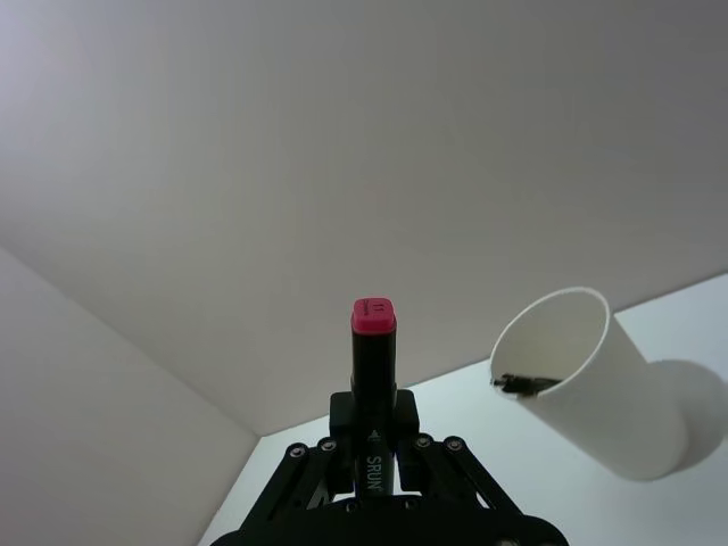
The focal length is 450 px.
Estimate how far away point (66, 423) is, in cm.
70.0
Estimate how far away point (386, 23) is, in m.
0.32
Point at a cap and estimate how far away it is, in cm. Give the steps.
Pixel: (374, 317)
Edges: (352, 316), (395, 316)
Size in the image = 395 - 352 = 43 px
Real size ≈ 1.4 cm
Depth = focal length · real size / size in the image = 450 · 1.4 / 43 = 14.7 cm
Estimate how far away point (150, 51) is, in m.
0.40
